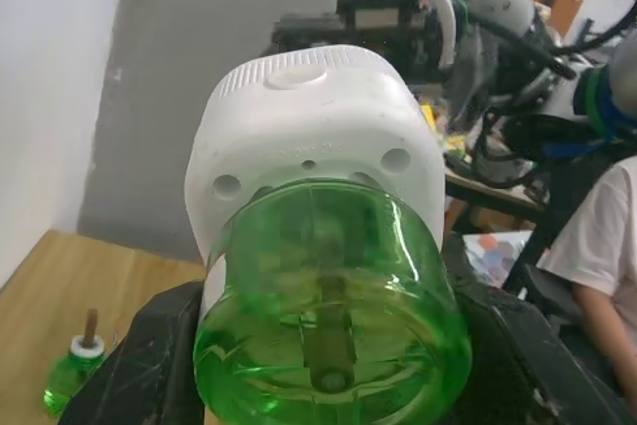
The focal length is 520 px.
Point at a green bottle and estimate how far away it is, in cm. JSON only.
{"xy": [334, 348], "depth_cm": 7.5}
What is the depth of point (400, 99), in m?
0.097
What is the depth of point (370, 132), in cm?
9.1
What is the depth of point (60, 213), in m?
0.571
